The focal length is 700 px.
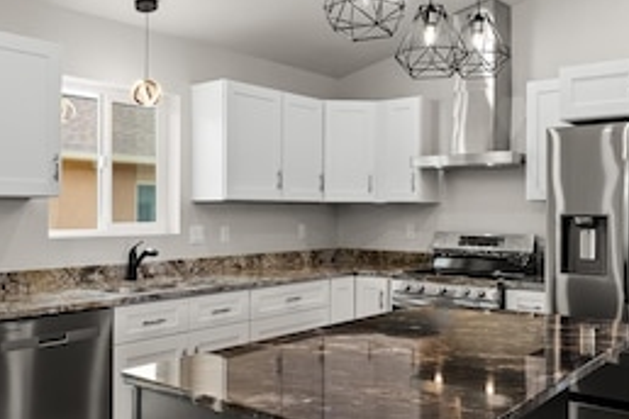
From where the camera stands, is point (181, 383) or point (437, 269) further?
point (437, 269)

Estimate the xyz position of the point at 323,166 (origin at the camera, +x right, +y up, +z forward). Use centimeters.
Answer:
(7, 31, 519)

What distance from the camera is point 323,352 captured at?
215 centimetres

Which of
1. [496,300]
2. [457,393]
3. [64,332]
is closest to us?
[457,393]

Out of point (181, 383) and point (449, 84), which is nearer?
point (181, 383)

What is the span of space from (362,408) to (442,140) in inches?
155

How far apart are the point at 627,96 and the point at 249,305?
2.36 metres

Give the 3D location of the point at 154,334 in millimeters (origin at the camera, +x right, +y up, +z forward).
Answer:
(-797, -632, 3570)

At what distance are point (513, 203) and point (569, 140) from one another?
1.37 m

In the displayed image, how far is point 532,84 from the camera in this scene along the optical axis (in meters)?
4.56

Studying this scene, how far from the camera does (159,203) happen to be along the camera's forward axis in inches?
182

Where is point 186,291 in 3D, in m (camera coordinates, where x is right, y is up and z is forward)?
(-0.67, -0.43, 3.73)

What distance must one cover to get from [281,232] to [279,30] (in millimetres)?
1510

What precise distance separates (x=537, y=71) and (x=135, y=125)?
2.73m

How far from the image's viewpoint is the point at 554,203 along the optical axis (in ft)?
12.1

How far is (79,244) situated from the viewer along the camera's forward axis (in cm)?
404

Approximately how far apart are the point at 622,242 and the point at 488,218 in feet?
5.38

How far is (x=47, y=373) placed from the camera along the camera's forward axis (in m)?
3.10

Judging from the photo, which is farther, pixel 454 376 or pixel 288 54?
pixel 288 54

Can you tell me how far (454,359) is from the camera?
2012 millimetres

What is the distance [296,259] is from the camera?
547cm

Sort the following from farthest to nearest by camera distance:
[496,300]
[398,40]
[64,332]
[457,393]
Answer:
[398,40] > [496,300] > [64,332] > [457,393]

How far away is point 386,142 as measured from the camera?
5.21m
